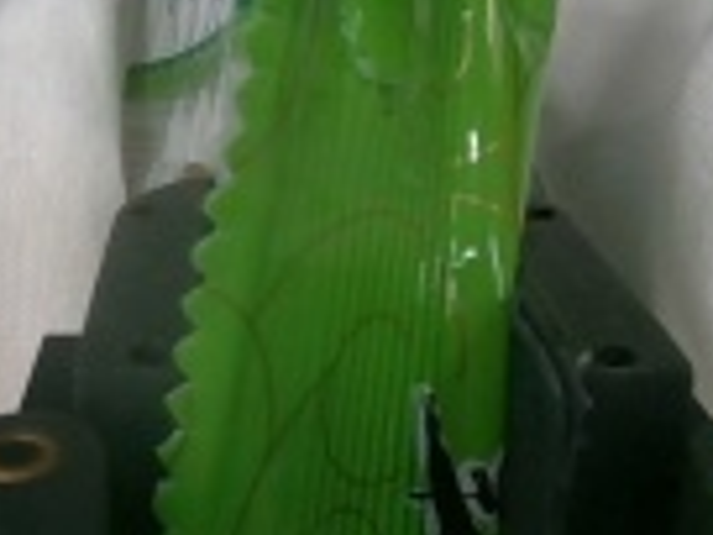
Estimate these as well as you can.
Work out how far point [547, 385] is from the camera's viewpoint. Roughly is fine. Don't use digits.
Eight centimetres.
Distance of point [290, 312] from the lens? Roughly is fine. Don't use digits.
Eight centimetres.
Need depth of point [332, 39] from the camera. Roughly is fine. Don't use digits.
Eight centimetres.
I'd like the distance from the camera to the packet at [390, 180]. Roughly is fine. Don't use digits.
Eight centimetres.
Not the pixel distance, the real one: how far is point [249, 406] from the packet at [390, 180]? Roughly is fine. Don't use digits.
Two centimetres.
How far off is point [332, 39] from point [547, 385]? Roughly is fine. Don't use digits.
Three centimetres.
